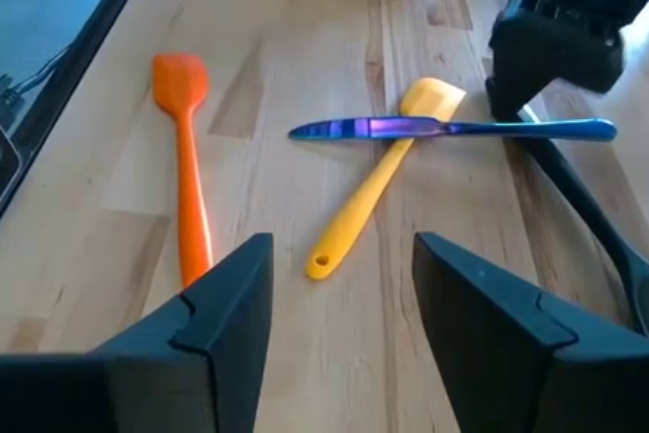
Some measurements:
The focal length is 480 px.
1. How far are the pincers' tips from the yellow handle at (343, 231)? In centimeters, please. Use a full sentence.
The Euclidean distance from the gripper fingertips to the yellow handle at (343, 231) is 17.0 centimeters.
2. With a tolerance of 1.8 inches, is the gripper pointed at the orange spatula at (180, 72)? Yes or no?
no
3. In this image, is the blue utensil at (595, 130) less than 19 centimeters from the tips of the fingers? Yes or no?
no
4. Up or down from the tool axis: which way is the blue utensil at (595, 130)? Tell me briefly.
Shift down.
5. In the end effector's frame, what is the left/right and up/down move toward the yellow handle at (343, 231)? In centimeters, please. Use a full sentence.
Move the gripper 1.2 centimeters to the right and 7.7 centimeters down.
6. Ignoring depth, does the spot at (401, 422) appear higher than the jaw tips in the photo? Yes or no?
No.
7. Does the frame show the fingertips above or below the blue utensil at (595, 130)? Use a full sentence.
The fingertips appear below the blue utensil at (595, 130) in the frame.
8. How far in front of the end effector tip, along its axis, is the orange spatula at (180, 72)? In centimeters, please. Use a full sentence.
Along the gripper's pointing direction, the orange spatula at (180, 72) lies ahead of the fingertips by 25.8 centimeters.
